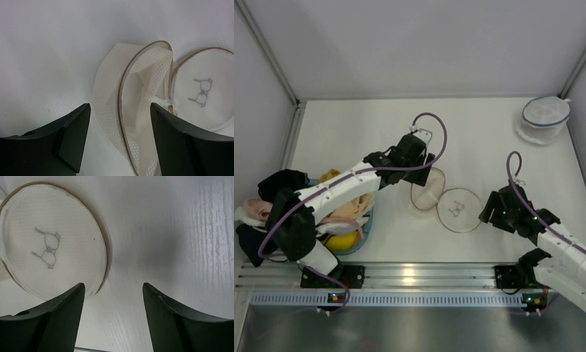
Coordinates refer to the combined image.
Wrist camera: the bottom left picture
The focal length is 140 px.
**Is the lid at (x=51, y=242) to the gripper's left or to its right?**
left

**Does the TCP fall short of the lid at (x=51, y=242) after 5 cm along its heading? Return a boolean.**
True

